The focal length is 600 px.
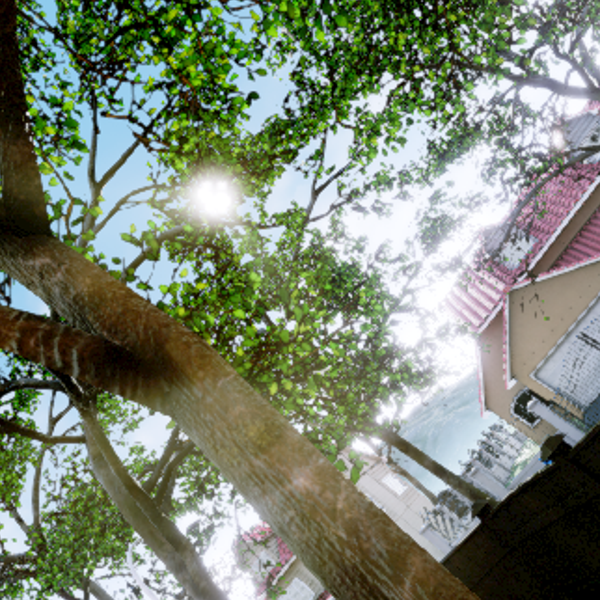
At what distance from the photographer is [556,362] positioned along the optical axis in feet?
91.0

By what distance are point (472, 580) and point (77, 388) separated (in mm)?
6578

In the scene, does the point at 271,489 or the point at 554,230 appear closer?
the point at 271,489

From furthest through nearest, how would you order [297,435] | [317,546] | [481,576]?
1. [481,576]
2. [297,435]
3. [317,546]

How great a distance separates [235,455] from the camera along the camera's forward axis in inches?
112

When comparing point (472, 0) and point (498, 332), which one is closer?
point (472, 0)

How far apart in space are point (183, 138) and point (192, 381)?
464 centimetres

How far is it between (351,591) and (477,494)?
2077cm

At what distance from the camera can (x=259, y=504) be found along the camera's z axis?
2781mm

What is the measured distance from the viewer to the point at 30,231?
3.56 metres

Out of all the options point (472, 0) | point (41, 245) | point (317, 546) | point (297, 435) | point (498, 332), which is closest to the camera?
point (317, 546)

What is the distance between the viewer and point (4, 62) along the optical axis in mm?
3536

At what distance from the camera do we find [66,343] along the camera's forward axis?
306 cm

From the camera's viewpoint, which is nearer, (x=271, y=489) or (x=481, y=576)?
(x=271, y=489)

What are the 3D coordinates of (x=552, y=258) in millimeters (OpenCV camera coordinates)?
(12523, -1820, 33511)

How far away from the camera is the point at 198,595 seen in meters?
9.57

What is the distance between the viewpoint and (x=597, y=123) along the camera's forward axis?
33050 millimetres

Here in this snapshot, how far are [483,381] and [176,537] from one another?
27.6 m

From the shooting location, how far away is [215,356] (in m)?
3.18

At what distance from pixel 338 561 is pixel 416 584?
1.08 feet

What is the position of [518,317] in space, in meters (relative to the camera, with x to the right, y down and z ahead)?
(9.36, 1.02, 28.27)

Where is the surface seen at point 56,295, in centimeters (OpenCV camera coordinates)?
(-147, -2, 343)

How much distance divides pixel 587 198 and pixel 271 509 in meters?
33.9
